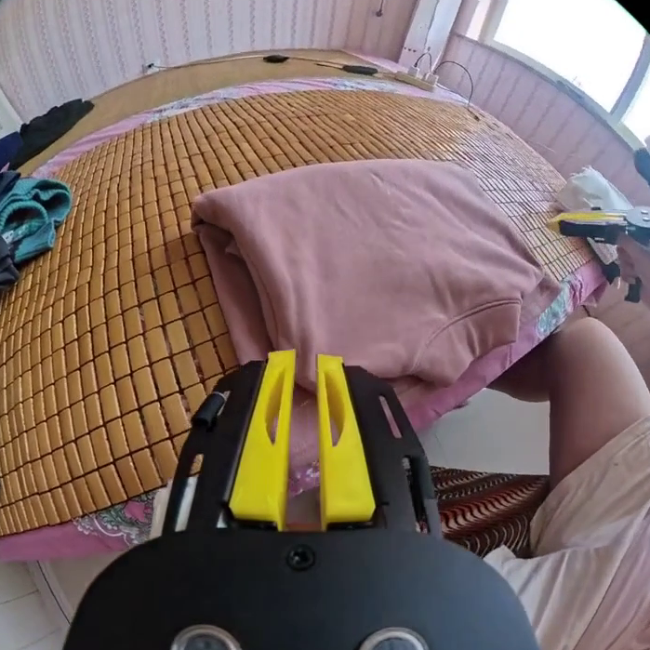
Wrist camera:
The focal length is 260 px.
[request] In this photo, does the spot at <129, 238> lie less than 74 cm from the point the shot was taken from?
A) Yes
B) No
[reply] A) Yes
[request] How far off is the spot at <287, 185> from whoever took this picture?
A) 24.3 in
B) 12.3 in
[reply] B) 12.3 in
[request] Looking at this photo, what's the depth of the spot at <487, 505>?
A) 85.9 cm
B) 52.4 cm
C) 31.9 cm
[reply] C) 31.9 cm
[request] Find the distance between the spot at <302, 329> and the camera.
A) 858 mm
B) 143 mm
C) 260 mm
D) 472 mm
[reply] C) 260 mm
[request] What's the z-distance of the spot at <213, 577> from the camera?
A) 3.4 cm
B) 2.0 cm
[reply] A) 3.4 cm
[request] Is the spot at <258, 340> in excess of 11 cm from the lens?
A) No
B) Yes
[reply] B) Yes
